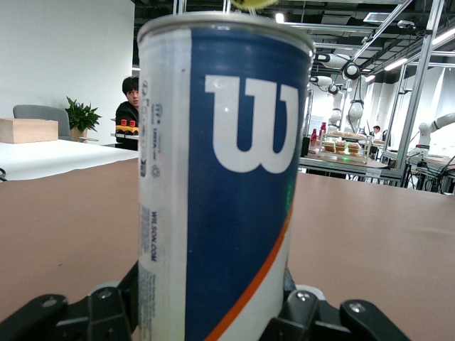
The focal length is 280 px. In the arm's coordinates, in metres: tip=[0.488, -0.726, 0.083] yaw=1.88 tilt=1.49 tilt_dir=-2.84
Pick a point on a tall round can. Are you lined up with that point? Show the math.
Tall round can: pixel (223, 79)
Spot straight below the gripper: below the picture
Error right in the picture ≈ -0.002 m
Error up in the picture ≈ -0.072 m (measured in the arm's xy plane; from this camera angle, the point appears above the landing spot)
Picture right, in the arm's axes = (cos(yaw), sin(yaw)) = (cos(1.88), sin(1.88)) = (-0.304, 0.953)
Picture up, in the arm's axes = (-sin(yaw), cos(yaw)) = (-0.953, -0.304)
Move = error right × picture right + error up × picture up = -0.002 × (-0.304, 0.953) + (-0.072) × (-0.953, -0.304) = (0.069, 0.020) m
New position = tip + move = (0.488, -0.726) + (0.069, 0.020) = (0.557, -0.706) m
Distance to move = √(0.069² + 0.020²) = 0.072 m
Lined up (within 0.02 m)? 0.072 ≥ 0.02, so no
